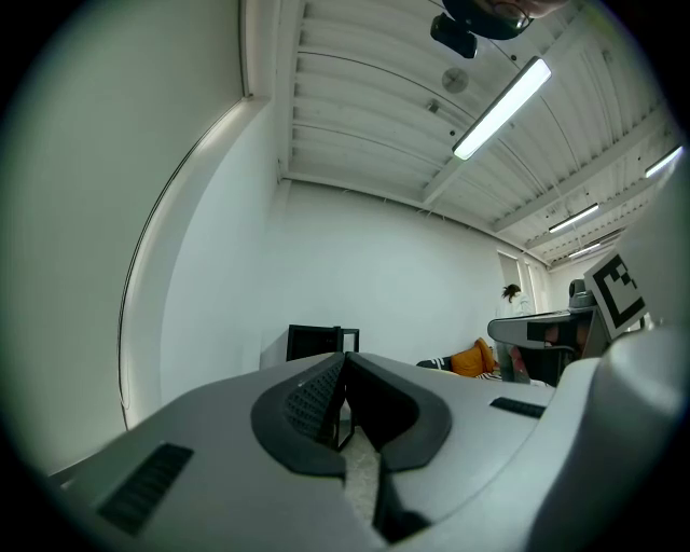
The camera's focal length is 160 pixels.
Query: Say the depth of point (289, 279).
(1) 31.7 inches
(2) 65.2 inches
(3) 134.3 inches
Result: (2) 65.2 inches
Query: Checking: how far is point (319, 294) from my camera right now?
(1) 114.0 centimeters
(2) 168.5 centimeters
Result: (2) 168.5 centimeters
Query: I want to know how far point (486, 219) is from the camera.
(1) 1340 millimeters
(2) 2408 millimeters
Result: (2) 2408 millimeters
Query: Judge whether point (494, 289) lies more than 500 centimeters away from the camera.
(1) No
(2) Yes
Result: (1) No
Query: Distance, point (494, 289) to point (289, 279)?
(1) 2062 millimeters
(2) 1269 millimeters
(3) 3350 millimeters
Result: (3) 3350 millimeters
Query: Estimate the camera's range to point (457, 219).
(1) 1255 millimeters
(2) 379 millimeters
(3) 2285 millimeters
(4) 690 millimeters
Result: (3) 2285 millimeters
